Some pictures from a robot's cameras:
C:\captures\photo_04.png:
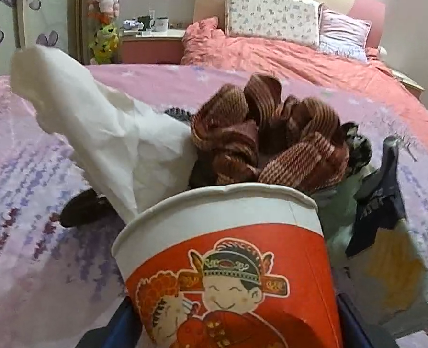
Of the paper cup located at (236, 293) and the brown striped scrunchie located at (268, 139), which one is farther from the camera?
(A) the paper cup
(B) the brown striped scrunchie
(B) the brown striped scrunchie
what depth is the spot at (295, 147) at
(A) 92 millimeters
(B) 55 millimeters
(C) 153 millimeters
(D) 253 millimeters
(C) 153 millimeters
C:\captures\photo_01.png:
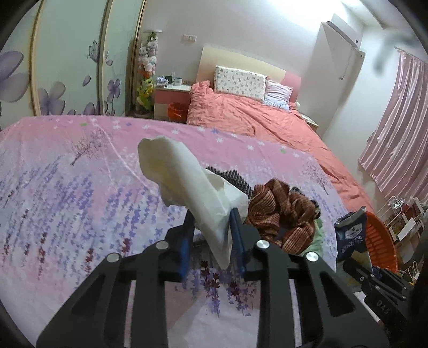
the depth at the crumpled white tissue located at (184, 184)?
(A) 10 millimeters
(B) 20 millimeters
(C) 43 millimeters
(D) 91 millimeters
(D) 91 millimeters
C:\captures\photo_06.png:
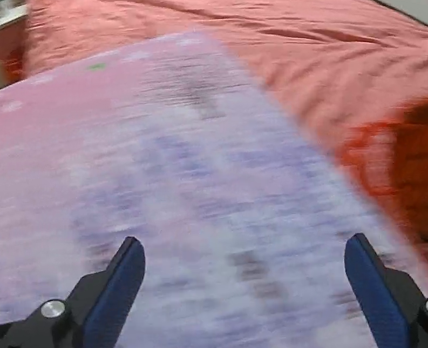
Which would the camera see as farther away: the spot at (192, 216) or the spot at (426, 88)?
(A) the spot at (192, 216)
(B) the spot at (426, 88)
(B) the spot at (426, 88)
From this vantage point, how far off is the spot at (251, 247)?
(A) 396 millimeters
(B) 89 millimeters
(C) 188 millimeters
(C) 188 millimeters
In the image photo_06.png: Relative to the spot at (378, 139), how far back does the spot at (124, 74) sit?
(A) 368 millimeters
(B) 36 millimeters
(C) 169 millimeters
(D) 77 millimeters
(D) 77 millimeters
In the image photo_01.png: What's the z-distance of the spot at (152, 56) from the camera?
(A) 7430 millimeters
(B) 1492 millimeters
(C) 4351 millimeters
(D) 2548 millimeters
(B) 1492 millimeters
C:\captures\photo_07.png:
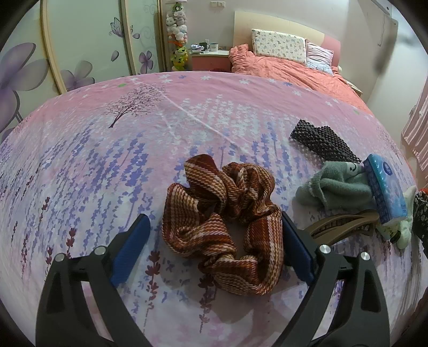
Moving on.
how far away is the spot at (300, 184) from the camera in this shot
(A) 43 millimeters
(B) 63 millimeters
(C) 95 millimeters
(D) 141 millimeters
(D) 141 millimeters
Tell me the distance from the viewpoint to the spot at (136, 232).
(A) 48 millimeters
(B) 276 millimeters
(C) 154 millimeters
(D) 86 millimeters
(D) 86 millimeters
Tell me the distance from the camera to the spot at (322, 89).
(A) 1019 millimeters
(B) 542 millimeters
(A) 1019 millimeters
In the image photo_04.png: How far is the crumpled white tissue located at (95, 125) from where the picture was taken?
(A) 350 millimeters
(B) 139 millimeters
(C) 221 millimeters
(B) 139 millimeters
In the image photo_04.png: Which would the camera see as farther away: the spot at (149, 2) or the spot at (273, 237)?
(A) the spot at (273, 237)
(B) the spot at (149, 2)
(B) the spot at (149, 2)
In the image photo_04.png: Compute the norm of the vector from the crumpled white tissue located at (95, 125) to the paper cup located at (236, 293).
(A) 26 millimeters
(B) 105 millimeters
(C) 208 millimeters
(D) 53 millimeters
(B) 105 millimeters
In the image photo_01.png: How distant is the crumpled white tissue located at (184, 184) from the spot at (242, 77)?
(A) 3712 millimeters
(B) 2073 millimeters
(B) 2073 millimeters
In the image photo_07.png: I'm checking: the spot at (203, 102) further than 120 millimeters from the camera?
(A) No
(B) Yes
(B) Yes
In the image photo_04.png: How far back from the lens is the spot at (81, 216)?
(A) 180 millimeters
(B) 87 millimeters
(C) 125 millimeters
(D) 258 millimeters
(A) 180 millimeters
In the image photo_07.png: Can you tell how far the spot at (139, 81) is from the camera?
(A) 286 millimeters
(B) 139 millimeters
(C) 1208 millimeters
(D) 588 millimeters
(A) 286 millimeters
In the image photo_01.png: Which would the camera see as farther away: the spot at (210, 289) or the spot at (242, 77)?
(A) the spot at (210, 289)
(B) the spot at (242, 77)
(B) the spot at (242, 77)
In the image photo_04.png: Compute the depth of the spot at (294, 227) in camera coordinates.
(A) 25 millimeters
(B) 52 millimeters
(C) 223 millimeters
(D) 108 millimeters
(D) 108 millimeters
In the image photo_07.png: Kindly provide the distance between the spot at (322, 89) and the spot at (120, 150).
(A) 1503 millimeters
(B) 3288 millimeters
(A) 1503 millimeters
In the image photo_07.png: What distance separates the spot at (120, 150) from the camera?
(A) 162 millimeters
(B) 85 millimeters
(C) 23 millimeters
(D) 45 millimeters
(A) 162 millimeters
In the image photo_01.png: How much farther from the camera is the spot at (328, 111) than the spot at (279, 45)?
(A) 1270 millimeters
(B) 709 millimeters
(B) 709 millimeters
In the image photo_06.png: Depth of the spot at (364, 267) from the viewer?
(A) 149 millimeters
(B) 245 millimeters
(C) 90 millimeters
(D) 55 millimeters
(C) 90 millimeters
